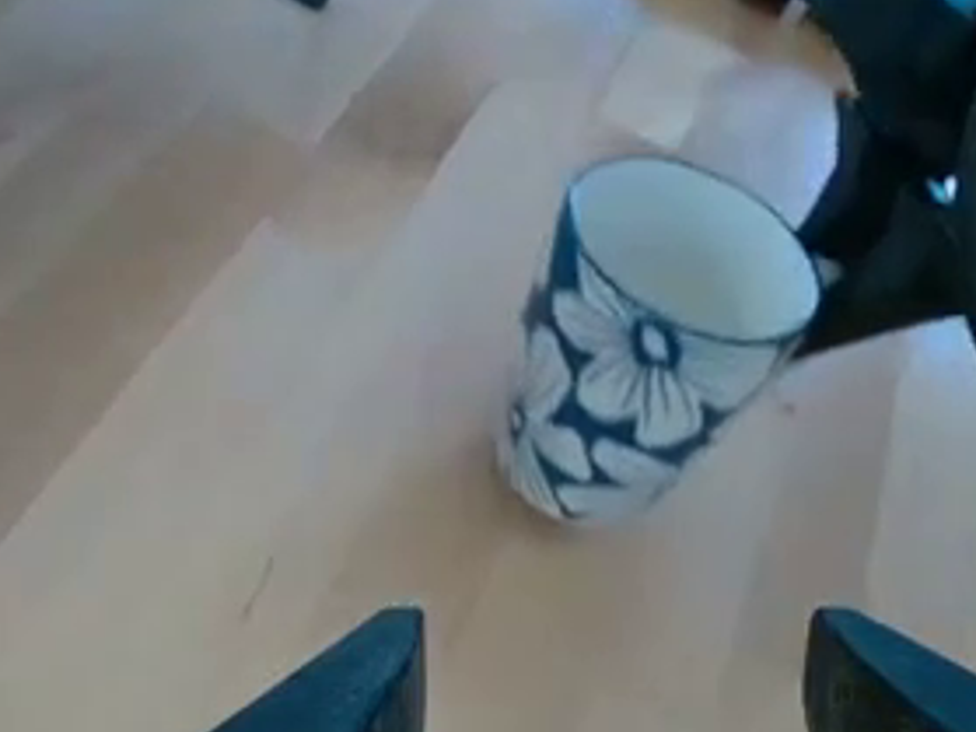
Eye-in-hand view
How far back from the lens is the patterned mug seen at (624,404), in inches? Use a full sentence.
From the viewpoint of this photo, the patterned mug seen at (624,404) is 14.0 in away.
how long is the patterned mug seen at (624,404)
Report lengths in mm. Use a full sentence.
From one end to the other, the patterned mug seen at (624,404) is roughly 125 mm.
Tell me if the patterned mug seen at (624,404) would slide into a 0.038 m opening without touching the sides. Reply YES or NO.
NO
